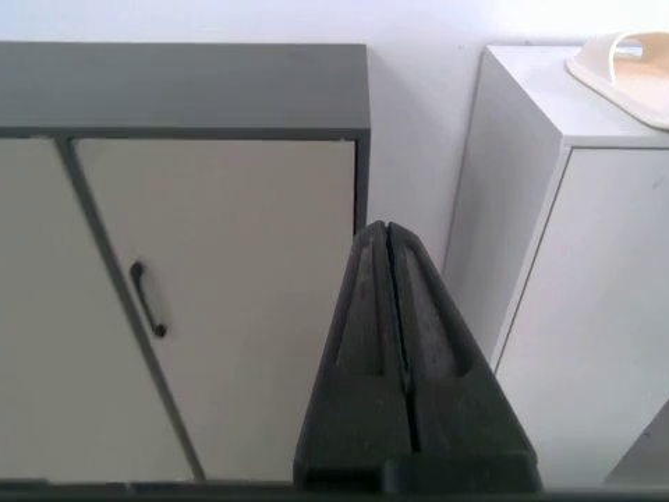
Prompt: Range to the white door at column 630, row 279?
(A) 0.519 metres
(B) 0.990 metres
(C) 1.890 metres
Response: (A) 0.519 metres

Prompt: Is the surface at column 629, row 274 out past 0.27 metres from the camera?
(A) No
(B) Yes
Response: (B) Yes

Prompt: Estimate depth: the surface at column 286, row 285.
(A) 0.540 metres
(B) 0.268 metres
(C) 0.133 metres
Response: (A) 0.540 metres

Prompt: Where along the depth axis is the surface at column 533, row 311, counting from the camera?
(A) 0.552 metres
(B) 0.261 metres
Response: (A) 0.552 metres

